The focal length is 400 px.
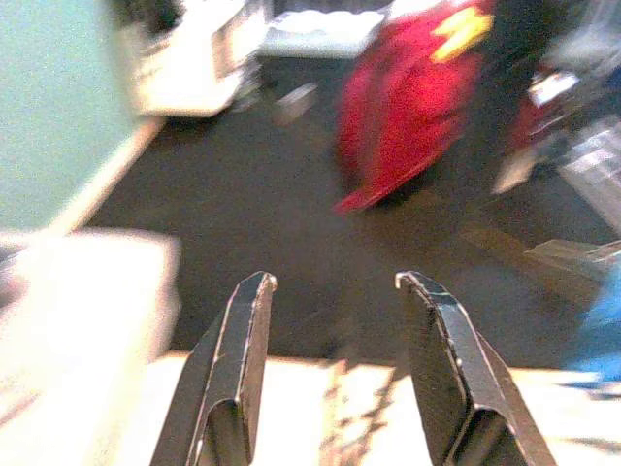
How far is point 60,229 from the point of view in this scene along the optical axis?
1.080 metres

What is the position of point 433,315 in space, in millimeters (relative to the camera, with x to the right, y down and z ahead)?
(27, 18, 88)

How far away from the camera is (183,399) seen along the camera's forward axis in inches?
2.70

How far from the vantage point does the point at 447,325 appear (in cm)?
8.3

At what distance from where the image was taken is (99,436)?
524 mm

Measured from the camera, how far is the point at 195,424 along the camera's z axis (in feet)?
0.209

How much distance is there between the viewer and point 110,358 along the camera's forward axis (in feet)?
1.982

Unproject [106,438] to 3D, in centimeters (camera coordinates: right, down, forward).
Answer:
(-27.9, 27.8, 53.3)

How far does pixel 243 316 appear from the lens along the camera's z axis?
0.281 feet

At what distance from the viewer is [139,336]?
644 millimetres

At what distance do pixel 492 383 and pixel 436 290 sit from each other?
29 millimetres

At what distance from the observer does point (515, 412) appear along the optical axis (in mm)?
67

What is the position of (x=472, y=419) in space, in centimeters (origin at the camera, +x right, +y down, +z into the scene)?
(2.7, 3.2, 6.7)
